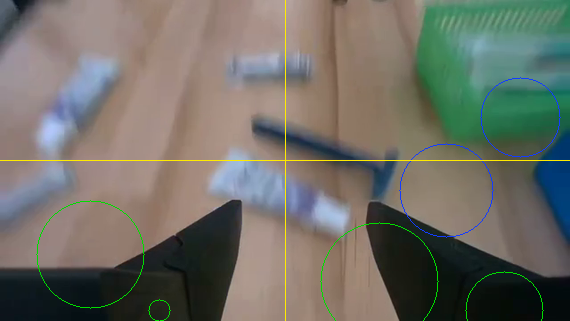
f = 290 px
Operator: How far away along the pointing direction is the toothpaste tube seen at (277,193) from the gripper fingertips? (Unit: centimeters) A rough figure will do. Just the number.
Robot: 8
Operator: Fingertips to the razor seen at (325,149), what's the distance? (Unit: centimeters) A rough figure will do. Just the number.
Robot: 11
